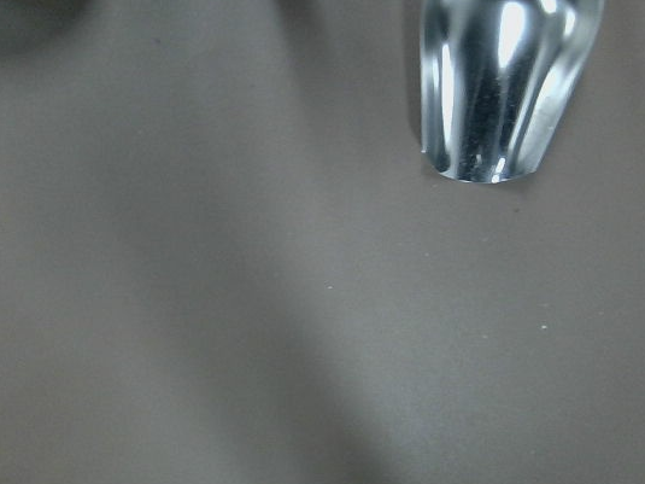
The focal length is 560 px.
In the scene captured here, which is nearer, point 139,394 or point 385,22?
point 385,22

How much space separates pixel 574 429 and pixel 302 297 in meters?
0.204

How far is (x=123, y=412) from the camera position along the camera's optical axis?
0.381 metres

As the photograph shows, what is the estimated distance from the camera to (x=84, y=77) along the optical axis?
354 millimetres

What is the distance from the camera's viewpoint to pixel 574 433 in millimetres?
376

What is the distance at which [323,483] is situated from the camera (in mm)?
384

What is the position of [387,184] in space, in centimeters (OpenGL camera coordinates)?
(4.2, 3.7, -35.8)

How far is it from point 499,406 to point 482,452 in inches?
1.34

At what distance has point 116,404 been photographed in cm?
38.0

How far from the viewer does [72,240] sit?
367 mm

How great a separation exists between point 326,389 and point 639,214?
233 millimetres

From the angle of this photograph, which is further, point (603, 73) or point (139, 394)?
point (139, 394)

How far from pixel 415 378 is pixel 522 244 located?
0.371 ft

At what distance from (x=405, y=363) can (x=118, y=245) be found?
20.5 cm

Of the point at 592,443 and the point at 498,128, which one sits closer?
the point at 498,128

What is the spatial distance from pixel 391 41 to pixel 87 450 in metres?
0.339

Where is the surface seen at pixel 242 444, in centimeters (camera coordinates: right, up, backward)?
(-5.4, -13.8, -38.2)

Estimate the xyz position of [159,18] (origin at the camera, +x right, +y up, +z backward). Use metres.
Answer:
(-0.102, 0.139, -0.348)

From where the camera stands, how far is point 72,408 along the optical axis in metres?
0.381

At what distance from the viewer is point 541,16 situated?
31.4 centimetres

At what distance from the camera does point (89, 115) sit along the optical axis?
35.6 cm
